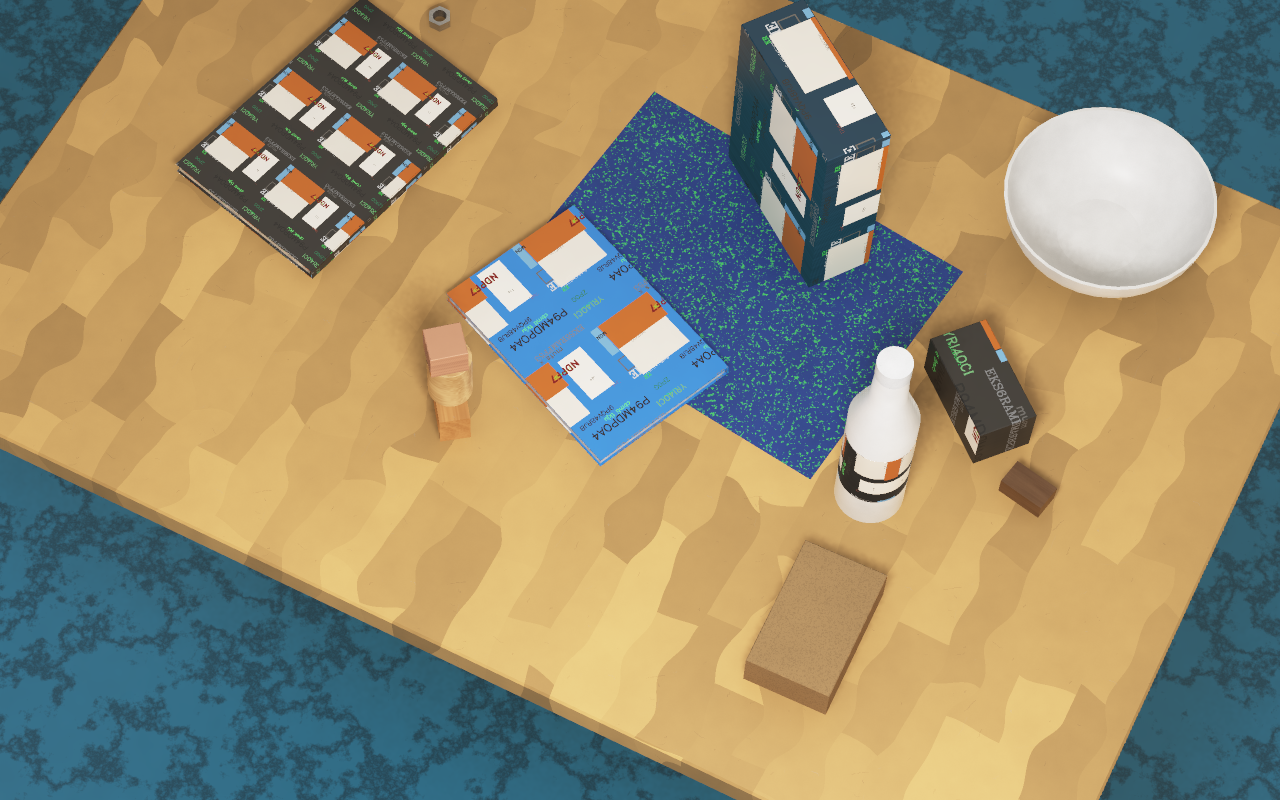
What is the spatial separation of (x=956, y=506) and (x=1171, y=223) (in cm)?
34.3

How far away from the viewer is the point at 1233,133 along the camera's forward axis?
3972mm

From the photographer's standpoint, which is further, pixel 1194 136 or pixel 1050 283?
pixel 1194 136

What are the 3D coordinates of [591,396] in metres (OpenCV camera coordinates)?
(-0.042, -0.003, 2.833)

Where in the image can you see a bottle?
(879,441)

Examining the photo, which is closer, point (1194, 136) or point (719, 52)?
point (719, 52)

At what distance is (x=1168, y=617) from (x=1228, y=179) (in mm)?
1287

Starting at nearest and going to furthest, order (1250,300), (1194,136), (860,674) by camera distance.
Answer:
(860,674), (1250,300), (1194,136)

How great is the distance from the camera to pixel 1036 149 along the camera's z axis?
2.922m

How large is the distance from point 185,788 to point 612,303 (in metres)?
0.954

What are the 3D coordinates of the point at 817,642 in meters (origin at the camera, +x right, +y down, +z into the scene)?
(0.146, 0.200, 2.700)

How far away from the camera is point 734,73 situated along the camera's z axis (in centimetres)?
300.8

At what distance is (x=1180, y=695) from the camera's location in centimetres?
362.3

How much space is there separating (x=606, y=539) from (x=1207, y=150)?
1.440 metres

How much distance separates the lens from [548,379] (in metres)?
2.840

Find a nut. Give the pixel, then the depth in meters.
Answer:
(438, 13), 3.024 meters

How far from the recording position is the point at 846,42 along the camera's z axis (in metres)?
3.028

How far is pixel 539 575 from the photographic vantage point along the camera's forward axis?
9.071 feet

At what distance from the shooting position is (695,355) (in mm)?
2855
